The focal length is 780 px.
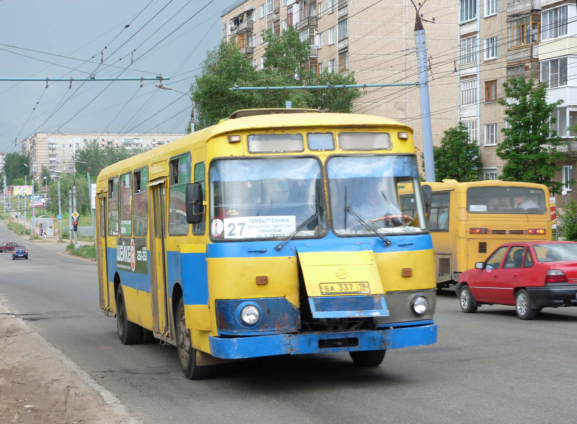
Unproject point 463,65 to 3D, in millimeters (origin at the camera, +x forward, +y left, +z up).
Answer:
(54250, -12273, 10254)

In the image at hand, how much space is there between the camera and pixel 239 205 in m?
7.82

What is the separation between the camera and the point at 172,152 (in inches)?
375

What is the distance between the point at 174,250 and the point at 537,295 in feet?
26.8

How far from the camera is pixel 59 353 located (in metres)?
11.7

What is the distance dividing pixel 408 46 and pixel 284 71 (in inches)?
415

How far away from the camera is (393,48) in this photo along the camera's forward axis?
6034cm

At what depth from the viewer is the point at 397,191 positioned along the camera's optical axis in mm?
8242

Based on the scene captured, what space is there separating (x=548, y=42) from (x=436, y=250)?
2640cm

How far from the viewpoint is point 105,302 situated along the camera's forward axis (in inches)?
567

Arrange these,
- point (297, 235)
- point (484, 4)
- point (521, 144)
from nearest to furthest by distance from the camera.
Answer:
point (297, 235) → point (521, 144) → point (484, 4)

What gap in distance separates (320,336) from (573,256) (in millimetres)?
8757

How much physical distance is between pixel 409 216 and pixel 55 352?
641 cm

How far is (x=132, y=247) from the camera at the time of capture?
11.7m

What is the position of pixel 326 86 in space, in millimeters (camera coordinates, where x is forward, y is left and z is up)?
(25438, -1240, 4107)

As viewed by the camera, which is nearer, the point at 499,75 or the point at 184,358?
the point at 184,358

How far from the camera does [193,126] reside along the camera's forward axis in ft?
121

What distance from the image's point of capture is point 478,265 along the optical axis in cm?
1662

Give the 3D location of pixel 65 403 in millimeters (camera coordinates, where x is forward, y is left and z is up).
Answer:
(8031, 2315, -1980)

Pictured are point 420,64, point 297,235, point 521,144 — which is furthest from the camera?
point 521,144

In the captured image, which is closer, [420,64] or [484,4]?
[420,64]

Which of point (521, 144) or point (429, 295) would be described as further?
point (521, 144)

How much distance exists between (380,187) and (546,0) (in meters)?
40.3
